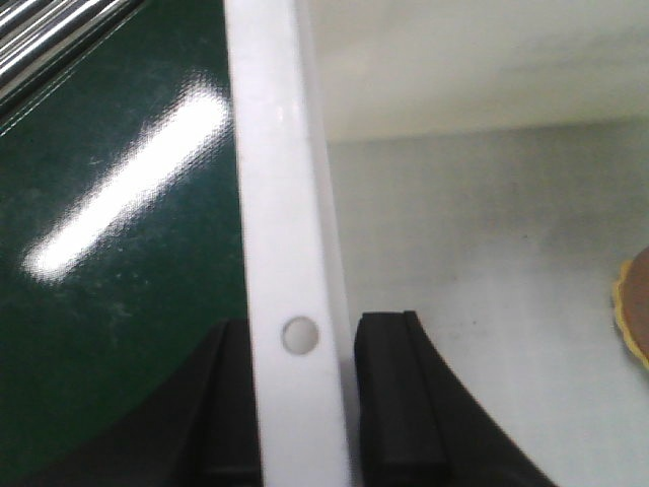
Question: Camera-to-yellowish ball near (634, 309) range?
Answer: 0.28 metres

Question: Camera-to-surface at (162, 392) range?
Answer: 0.08 metres

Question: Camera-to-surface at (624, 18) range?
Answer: 0.21 metres

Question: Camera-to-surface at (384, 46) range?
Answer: 0.21 metres

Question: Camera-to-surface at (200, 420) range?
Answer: 0.08 metres

